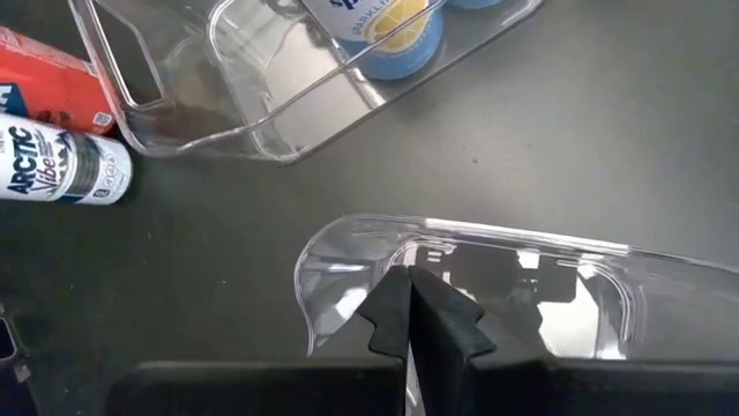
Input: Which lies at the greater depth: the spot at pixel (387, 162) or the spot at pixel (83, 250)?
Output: spot at pixel (83, 250)
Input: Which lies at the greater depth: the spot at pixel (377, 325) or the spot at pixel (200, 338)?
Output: spot at pixel (200, 338)
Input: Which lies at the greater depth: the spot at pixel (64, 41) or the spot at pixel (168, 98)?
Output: spot at pixel (64, 41)
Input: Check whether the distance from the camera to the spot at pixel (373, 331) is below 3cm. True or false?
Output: false
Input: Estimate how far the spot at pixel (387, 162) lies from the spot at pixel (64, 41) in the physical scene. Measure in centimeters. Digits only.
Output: 34.3
